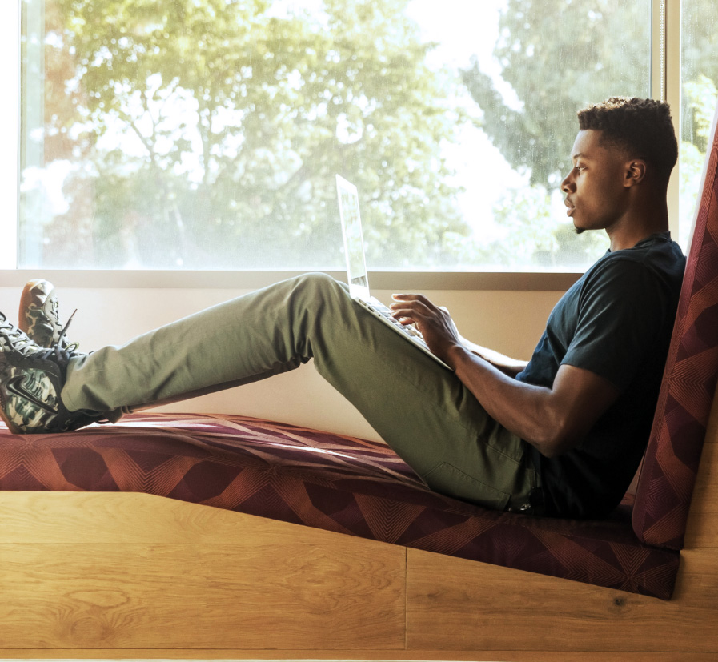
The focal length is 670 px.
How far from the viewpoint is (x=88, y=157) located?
2.01m

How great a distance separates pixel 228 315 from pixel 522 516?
0.56m

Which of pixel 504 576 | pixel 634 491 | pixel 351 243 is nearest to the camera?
pixel 504 576

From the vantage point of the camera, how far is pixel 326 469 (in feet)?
3.41

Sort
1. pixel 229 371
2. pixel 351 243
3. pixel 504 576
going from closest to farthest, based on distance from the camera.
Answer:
1. pixel 504 576
2. pixel 229 371
3. pixel 351 243

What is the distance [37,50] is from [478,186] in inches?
54.7

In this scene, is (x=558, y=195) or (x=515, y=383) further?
(x=558, y=195)

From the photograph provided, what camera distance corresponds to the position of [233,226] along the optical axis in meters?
2.01

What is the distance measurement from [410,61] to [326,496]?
1484mm

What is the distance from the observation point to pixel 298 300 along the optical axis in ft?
3.63

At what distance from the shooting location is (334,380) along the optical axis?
1.10m

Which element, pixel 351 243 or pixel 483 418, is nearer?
pixel 483 418

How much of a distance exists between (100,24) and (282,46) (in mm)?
550

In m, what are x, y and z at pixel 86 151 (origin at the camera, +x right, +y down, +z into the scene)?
(-0.82, -0.54, 2.01)

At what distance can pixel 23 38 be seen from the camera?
6.59 ft

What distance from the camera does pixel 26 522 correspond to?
0.94 m

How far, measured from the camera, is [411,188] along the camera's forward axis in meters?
2.01

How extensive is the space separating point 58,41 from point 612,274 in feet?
5.96

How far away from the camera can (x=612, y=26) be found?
2004 mm

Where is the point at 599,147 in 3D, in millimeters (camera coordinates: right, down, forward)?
(433, -330, 1206)

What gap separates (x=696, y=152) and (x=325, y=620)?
1750 mm

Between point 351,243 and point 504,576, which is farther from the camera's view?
point 351,243

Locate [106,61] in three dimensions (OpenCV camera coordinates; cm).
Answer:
(-76, -81, 200)
